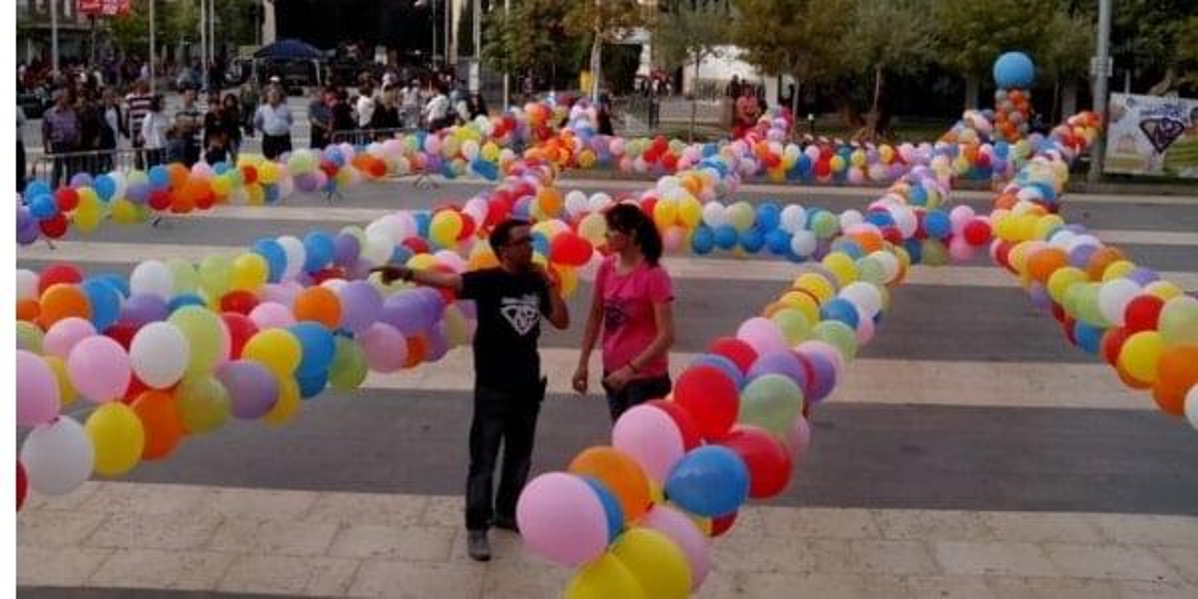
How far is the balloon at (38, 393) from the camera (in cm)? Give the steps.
Endpoints: (29, 351), (30, 427)
Real span ≈ 26.0 cm
Span in pixels = √((30 - 29)² + (427 - 351)²) = 76 px
Focal length ≈ 1360 px
Depth = focal length × real span / span in pixels = 1360 × 26.0 / 76 = 465.3 cm
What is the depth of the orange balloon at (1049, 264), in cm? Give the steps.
Endpoints: (1029, 276), (1061, 249)
Real span ≈ 26.3 cm
Span in pixels = √((1061 - 1029)² + (276 - 249)²) = 42 px
Depth = focal length × real span / span in pixels = 1360 × 26.3 / 42 = 851.6 cm
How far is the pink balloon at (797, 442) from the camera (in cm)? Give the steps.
Endpoints: (809, 422), (792, 461)
Real span ≈ 17.4 cm
Span in pixels = √((809 - 792)² + (461 - 422)²) = 43 px
Depth = focal length × real span / span in pixels = 1360 × 17.4 / 43 = 550.3 cm
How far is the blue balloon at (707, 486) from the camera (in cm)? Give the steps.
Endpoints: (664, 483), (750, 482)
Real span ≈ 28.4 cm
Span in pixels = √((750 - 664)² + (483 - 482)²) = 86 px
Depth = focal length × real span / span in pixels = 1360 × 28.4 / 86 = 449.1 cm
